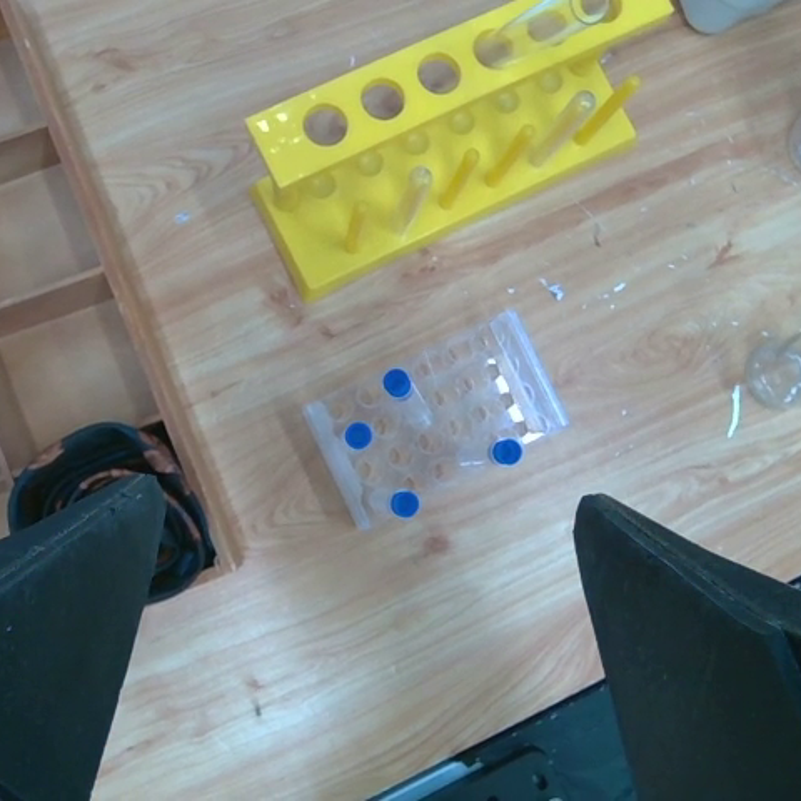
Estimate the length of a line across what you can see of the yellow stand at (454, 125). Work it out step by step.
True span ≈ 23.0 cm
Opposite edges: (264, 217), (598, 57)
Span in the image = √((598 - 264)² + (217 - 57)²) = 370 px
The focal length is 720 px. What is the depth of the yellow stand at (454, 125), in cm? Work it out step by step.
Depth = focal length × true span / span in the image = 720 × 23.0 / 370 = 44.8 cm
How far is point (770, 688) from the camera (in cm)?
7.6
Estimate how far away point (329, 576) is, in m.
0.42
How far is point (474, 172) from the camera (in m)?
0.44
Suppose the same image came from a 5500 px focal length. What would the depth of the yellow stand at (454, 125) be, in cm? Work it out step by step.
Depth = focal length × true span / span in the image = 5500 × 23.0 / 370 = 341.9 cm
